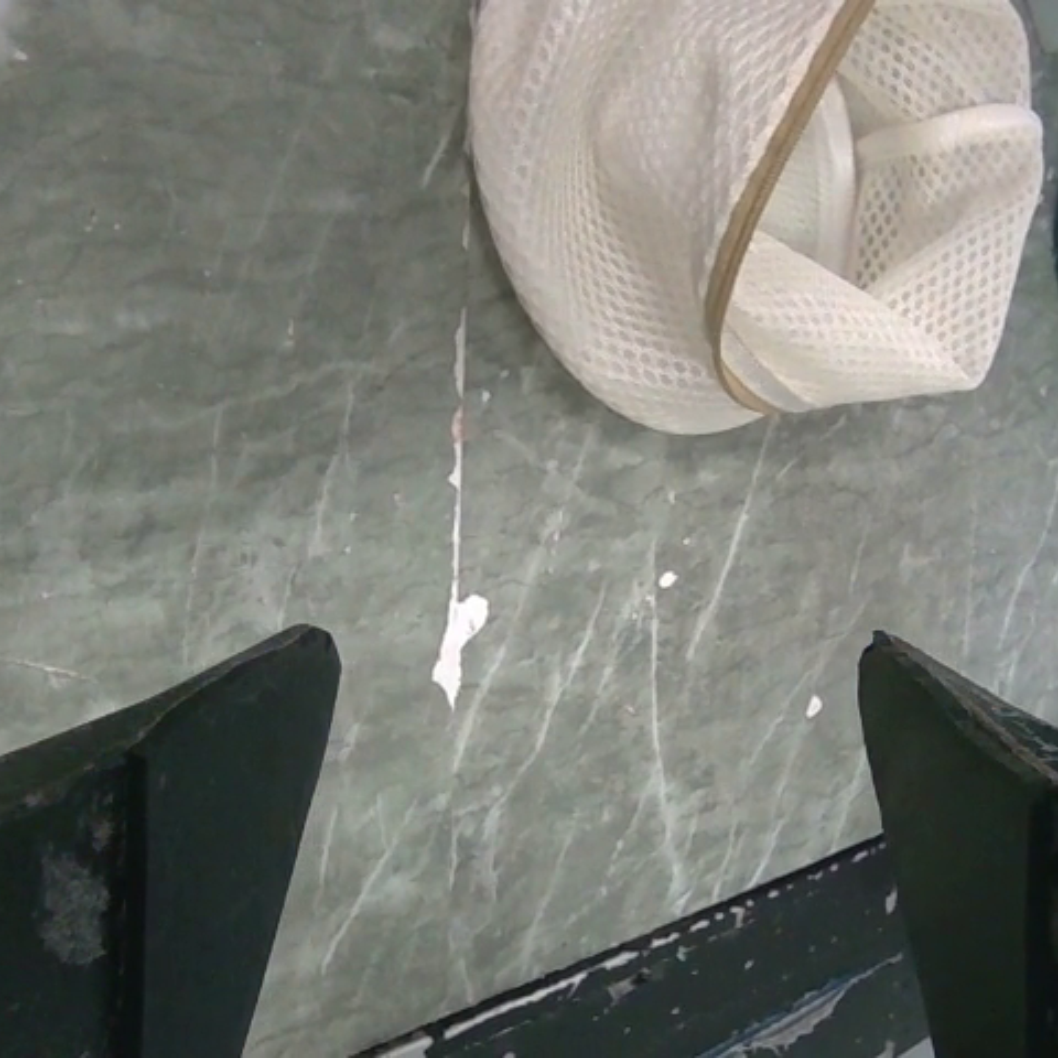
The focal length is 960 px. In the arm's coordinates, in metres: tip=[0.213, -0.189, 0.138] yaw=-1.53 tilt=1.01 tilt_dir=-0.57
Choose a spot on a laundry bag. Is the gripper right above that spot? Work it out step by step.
Laundry bag: pixel (761, 159)
Going straight down, the gripper lands at: (276, 554)
Gap right in the image ≈ 0.075 m
Gap up in the image ≈ 0.093 m
Image right, in the arm's axes = (cos(yaw), sin(yaw)) = (cos(-1.53), sin(-1.53)) = (0.041, -0.999)
Image up, in the arm's axes = (-sin(yaw), cos(yaw)) = (0.999, 0.041)
Move = gap right × image right + gap up × image up = 0.075 × (0.041, -0.999) + 0.093 × (0.999, 0.041) = (0.096, -0.071) m
Goal = tip + move = (0.213, -0.189) + (0.096, -0.071) = (0.309, -0.260) m
Distance to move = √(0.096² + (-0.071)²) = 0.119 m
Lined up (within 0.02 m)? 0.119 ≥ 0.02, so no
